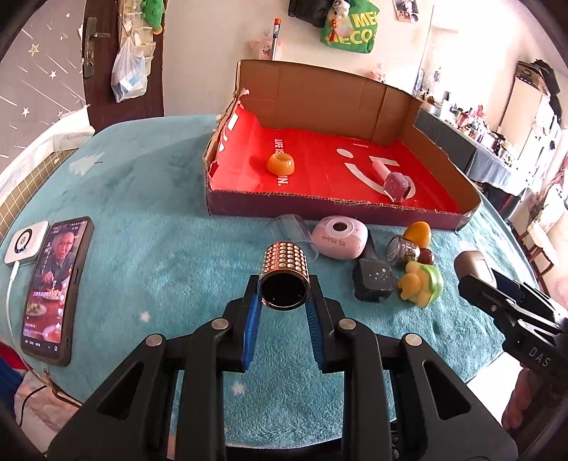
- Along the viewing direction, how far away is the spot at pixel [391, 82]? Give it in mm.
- Somewhere near 1165 millimeters.
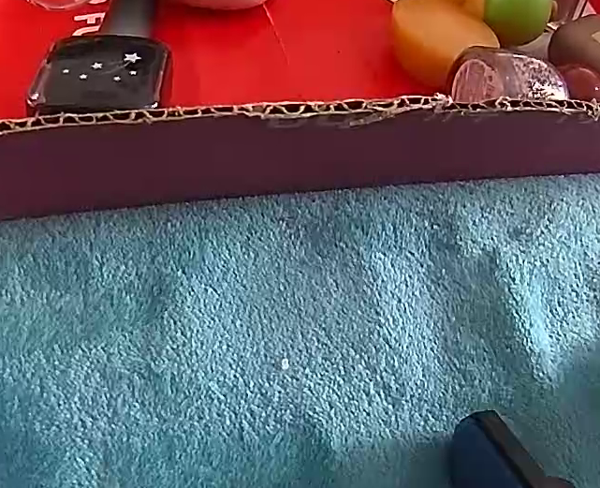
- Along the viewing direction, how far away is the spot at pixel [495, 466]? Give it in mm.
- Somewhere near 93 millimeters.
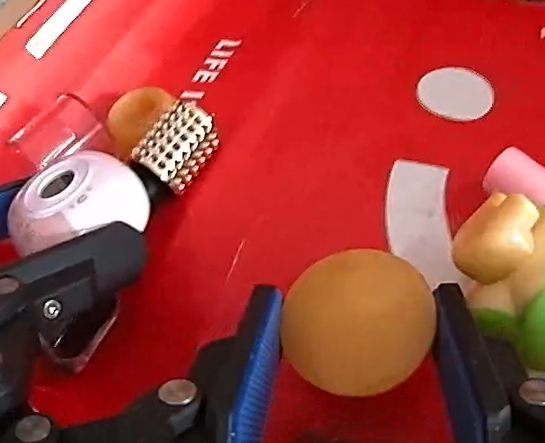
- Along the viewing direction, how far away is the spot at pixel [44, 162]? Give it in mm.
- Somewhere near 208 millimeters.
